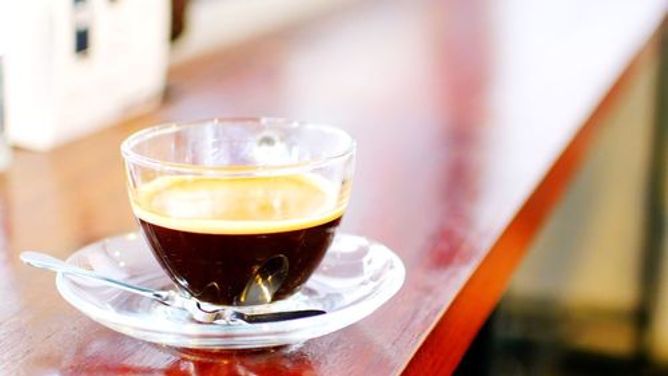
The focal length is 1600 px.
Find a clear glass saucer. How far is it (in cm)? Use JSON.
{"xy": [174, 327], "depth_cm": 58.4}
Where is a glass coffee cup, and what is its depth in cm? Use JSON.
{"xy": [239, 204], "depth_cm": 61.5}
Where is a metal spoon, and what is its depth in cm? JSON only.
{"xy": [167, 295], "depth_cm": 62.0}
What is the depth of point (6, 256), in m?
0.697
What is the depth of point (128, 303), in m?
0.618
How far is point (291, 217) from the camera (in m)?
0.616
